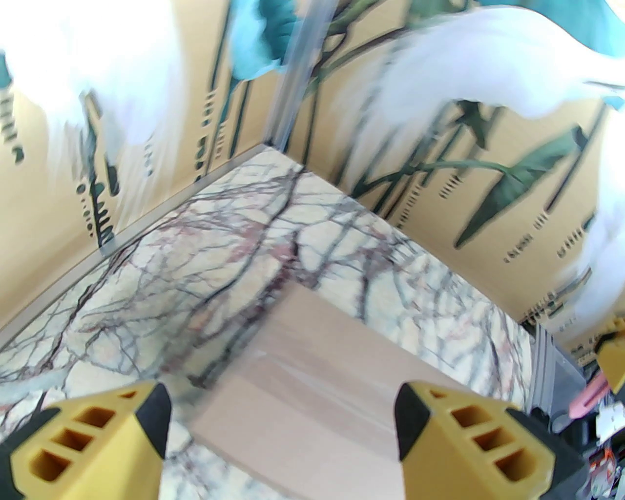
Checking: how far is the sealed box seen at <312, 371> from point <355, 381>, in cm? 3.1 centimetres
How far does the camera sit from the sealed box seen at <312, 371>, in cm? 19.4 centimetres
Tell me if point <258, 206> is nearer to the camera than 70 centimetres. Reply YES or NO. YES
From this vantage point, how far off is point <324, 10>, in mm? 453 millimetres
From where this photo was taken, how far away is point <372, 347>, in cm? 21.8 centimetres
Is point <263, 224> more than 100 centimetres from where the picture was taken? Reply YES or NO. NO
